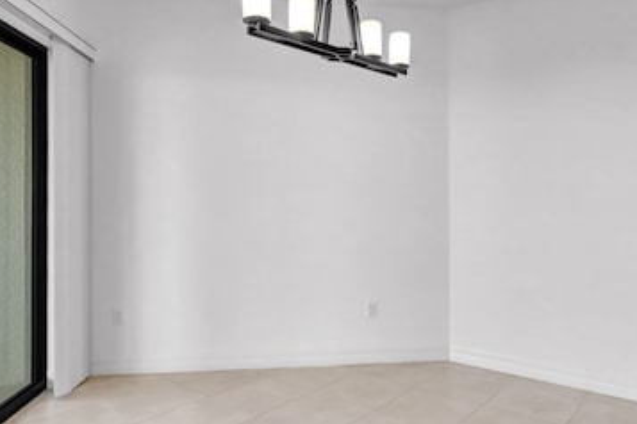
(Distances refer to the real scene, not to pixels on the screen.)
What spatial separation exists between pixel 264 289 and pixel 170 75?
1.77 meters

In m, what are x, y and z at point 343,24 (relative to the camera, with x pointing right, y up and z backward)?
(0.21, 1.48, -4.05)

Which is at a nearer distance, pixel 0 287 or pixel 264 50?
pixel 0 287

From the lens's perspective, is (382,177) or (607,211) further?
(382,177)

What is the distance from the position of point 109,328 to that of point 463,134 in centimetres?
306

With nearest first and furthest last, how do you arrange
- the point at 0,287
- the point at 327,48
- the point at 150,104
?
the point at 327,48 → the point at 0,287 → the point at 150,104

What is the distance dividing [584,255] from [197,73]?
122 inches

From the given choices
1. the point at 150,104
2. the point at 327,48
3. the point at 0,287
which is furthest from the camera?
the point at 150,104

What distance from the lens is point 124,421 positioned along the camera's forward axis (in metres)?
3.11

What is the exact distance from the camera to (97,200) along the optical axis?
3.95 meters

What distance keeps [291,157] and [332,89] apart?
621mm

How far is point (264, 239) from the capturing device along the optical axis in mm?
4035

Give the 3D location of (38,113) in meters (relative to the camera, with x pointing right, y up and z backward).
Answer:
(-1.84, 0.66, -3.57)

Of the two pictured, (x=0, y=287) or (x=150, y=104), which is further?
(x=150, y=104)

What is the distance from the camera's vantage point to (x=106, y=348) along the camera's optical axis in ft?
13.0

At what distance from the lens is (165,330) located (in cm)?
398

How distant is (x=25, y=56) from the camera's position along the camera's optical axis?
11.4 feet

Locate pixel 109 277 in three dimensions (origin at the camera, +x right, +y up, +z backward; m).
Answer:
(-1.53, -0.48, -3.97)

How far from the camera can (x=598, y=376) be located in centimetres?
337

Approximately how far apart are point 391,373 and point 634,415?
1603mm

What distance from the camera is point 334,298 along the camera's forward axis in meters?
4.08

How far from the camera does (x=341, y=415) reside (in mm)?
3105

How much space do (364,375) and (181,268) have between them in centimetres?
159
